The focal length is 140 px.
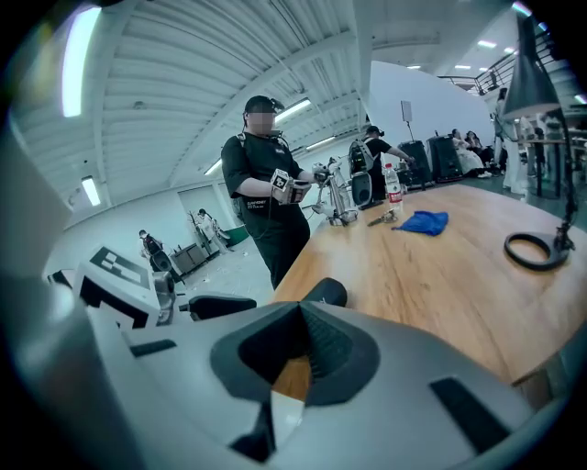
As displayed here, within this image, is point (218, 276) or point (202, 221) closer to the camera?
point (218, 276)

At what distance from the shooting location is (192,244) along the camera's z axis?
3.597 metres

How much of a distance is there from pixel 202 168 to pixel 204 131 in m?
1.770

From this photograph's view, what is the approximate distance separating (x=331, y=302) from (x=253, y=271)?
97.15 inches

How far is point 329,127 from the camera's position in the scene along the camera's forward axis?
161.81 inches

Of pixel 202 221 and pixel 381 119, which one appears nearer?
pixel 381 119

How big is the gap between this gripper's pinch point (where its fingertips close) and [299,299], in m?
0.226

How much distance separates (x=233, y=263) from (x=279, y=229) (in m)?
2.835

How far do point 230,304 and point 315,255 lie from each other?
0.348 m

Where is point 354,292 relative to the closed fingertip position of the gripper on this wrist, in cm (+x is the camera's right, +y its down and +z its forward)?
(13.1, 7.1, 16.2)

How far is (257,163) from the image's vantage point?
0.709 meters

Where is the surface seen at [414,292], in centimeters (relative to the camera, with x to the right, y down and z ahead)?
(22.1, 10.9, 20.1)

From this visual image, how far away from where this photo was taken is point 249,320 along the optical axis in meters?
0.069

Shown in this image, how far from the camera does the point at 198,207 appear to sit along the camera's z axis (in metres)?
4.088

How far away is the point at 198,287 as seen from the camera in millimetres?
2486

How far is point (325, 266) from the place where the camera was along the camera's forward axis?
398 millimetres

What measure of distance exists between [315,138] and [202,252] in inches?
215.46

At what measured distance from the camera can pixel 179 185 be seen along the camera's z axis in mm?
3627

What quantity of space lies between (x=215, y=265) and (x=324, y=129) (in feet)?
18.496

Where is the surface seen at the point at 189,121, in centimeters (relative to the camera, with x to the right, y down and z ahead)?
(-188.4, -199.0, 167.9)

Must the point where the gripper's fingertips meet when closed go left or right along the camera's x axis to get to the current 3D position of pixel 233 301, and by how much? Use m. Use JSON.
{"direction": "left", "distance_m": 0.084}

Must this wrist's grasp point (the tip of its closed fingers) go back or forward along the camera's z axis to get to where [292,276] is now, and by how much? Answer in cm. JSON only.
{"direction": "forward", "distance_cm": 30.6}

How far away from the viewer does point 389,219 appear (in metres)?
0.512

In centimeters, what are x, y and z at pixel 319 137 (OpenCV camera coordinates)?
(86.0, -349.3, 437.6)

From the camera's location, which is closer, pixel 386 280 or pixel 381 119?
pixel 386 280

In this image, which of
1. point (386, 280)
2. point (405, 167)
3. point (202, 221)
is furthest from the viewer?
point (202, 221)

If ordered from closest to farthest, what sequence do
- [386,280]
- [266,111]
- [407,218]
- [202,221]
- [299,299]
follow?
[386,280]
[299,299]
[407,218]
[266,111]
[202,221]
